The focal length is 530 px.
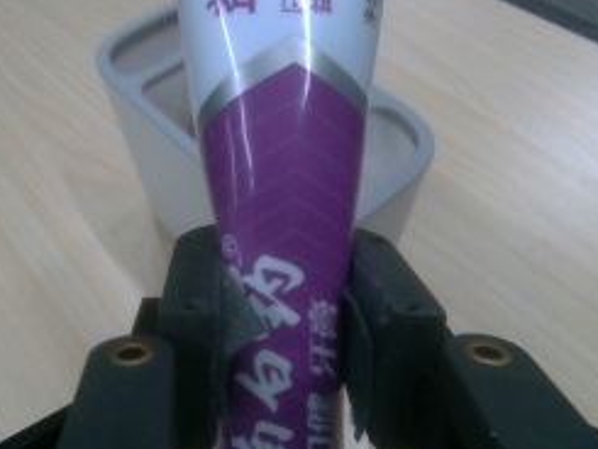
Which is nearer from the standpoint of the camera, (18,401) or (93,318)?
(18,401)

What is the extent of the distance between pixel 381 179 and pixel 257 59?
146mm

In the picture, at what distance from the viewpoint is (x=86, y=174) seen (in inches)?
13.29

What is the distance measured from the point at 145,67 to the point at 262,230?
20.1cm

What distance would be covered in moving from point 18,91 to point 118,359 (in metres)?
0.388

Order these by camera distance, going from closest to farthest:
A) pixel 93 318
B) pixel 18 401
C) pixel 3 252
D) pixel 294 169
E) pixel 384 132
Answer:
pixel 294 169 < pixel 384 132 < pixel 18 401 < pixel 93 318 < pixel 3 252

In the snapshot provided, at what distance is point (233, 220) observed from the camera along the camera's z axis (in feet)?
0.274

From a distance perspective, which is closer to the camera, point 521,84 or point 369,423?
point 369,423

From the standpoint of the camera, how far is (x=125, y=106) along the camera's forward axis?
22.7 centimetres

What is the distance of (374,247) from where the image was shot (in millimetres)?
94

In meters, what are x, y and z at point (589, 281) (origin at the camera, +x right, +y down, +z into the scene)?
(0.155, 0.031, 0.308)

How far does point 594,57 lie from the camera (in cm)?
41.6

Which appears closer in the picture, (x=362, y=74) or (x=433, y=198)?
(x=362, y=74)

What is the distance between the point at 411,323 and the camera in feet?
0.246

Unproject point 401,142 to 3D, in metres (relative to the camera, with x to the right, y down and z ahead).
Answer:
(0.039, -0.031, 0.212)

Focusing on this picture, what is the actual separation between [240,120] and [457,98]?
33.7cm

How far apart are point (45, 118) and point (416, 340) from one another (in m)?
0.365

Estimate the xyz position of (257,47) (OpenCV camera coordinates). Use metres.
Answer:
(-0.006, -0.027, 0.080)

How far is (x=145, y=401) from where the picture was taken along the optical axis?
5.8cm

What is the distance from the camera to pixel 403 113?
211 mm

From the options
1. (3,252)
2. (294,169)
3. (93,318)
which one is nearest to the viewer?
(294,169)

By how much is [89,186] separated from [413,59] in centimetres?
25.4

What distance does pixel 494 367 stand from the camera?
0.231 ft
